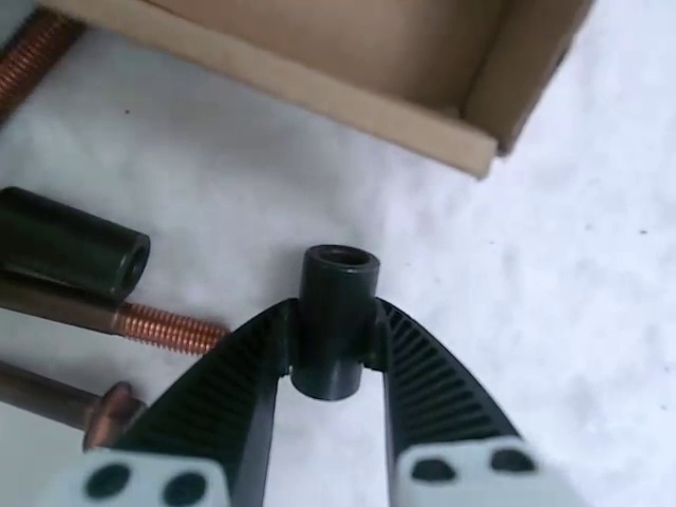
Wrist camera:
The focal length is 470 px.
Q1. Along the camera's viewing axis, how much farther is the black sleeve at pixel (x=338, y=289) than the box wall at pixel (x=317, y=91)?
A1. About 1.6 inches.

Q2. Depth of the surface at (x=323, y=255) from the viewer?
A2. About 4.6 inches.

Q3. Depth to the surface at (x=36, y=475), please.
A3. About 5.8 inches.

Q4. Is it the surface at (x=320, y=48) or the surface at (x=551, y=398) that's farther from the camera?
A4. The surface at (x=551, y=398).

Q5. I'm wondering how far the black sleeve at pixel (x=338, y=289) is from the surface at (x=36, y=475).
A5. About 4.7 inches.

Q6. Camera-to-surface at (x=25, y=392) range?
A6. About 4.9 inches.

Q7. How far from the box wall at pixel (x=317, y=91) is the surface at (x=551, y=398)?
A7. About 4.3 inches.

